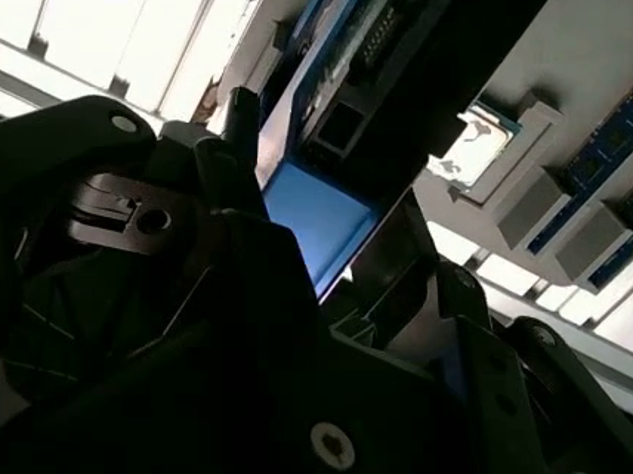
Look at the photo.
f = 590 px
| distant one of point 266,204, point 275,21 | Point 275,21 |
| point 468,210 vs point 613,396 nearer | Point 468,210 |
| point 243,231 to point 468,210 dist | 8.2 inches |
| depth of point 465,79 | 4.1 inches |
